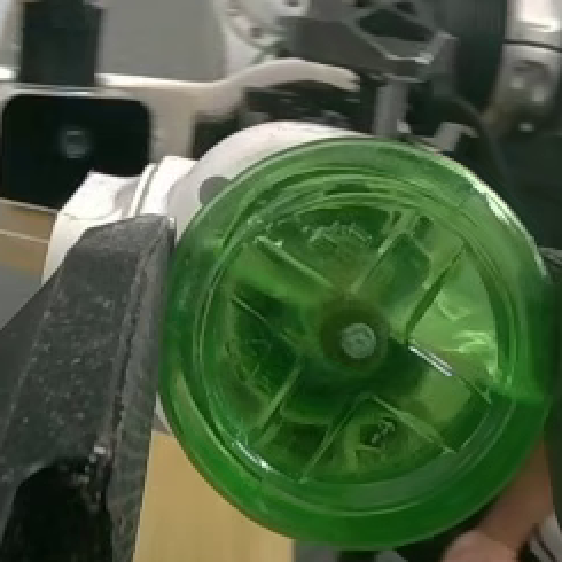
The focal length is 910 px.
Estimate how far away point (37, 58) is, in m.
0.23
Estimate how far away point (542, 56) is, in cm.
29.8
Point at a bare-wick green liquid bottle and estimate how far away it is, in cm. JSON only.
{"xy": [356, 384], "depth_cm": 9.8}
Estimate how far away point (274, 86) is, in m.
0.23
